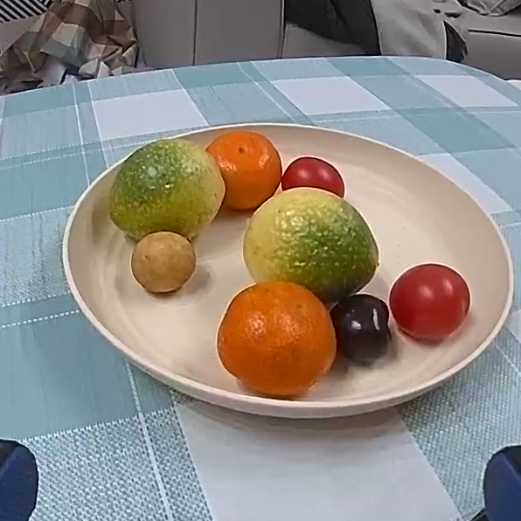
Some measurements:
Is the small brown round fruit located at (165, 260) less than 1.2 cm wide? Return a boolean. false
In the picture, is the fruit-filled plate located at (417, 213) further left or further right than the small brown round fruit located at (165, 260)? right
